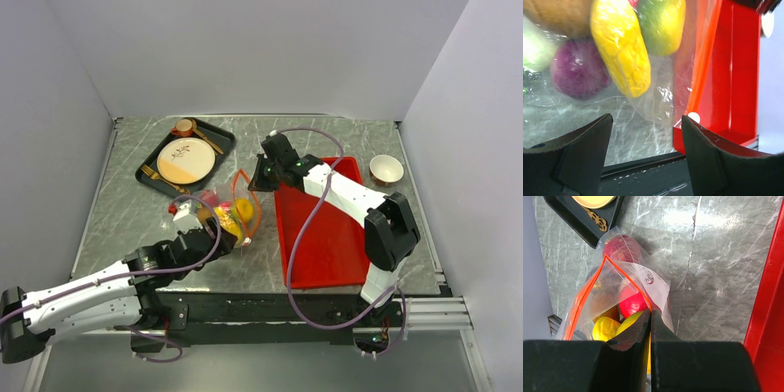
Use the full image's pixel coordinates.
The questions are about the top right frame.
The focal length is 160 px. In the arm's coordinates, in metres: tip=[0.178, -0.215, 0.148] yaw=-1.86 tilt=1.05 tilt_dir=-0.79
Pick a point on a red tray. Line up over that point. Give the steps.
Red tray: at (735, 73)
Spot straight below the gripper: (594, 109)
Gap right in the image ~ 0.422 m
Gap up in the image ~ 0.094 m
Image right, in the arm's axes = (cos(yaw), sin(yaw)) = (cos(-1.86), sin(-1.86)) = (-0.285, -0.958)
Image up, in the arm's axes = (-sin(yaw), cos(yaw)) = (0.958, -0.285)
Move = gap right * image right + gap up * image up = 0.422 * (-0.285, -0.958) + 0.094 * (0.958, -0.285) = (-0.030, -0.431) m
Goal = tip + move = (0.178, -0.215) + (-0.030, -0.431) = (0.148, -0.646) m
Distance to move = sqrt((-0.030)**2 + (-0.431)**2) = 0.432 m
Lined up already (within 0.02 m)? 0.432 >= 0.02, so no
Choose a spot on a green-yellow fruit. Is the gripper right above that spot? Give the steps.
Green-yellow fruit: at (661, 24)
Spot straight below the gripper: (594, 109)
Gap right in the image ~ 0.011 m
Gap up in the image ~ 0.088 m
Image right, in the arm's axes = (cos(yaw), sin(yaw)) = (cos(-1.86), sin(-1.86)) = (-0.285, -0.958)
Image up, in the arm's axes = (-sin(yaw), cos(yaw)) = (0.958, -0.285)
Move = gap right * image right + gap up * image up = 0.011 * (-0.285, -0.958) + 0.088 * (0.958, -0.285) = (0.081, -0.036) m
Goal = tip + move = (0.178, -0.215) + (0.081, -0.036) = (0.259, -0.251) m
Distance to move = sqrt(0.081**2 + (-0.036)**2) = 0.089 m
Lined up (within 0.02 m)? 0.089 >= 0.02, so no
